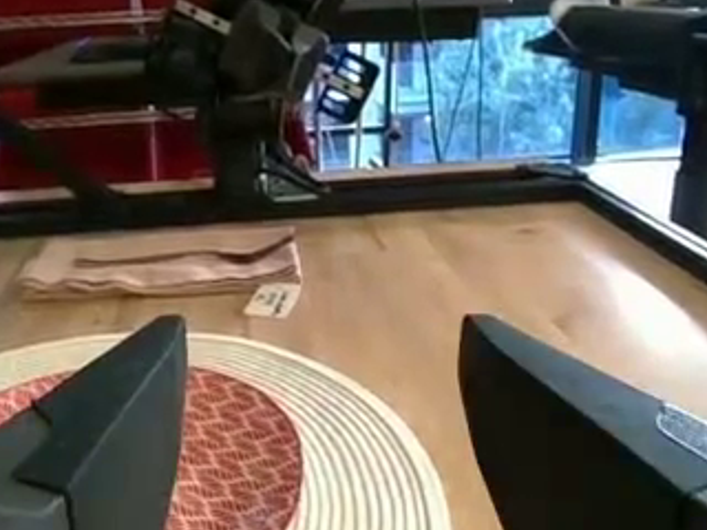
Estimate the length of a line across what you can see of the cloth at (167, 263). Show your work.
Physical size: about 24.6 cm
Opposite edges: (22, 268), (298, 259)
Size in pixels = sqrt((298 - 22)^2 + (268 - 259)^2) = 276 px
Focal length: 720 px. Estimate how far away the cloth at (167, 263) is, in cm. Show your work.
Depth = focal length * physical size / size in pixels = 720 * 24.6 / 276 = 64.2 cm
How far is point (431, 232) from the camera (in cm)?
70.4
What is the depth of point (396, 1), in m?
1.078
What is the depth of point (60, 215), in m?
0.778
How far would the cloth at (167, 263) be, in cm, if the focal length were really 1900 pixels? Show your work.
Depth = focal length * physical size / size in pixels = 1900 * 24.6 / 276 = 169.3 cm
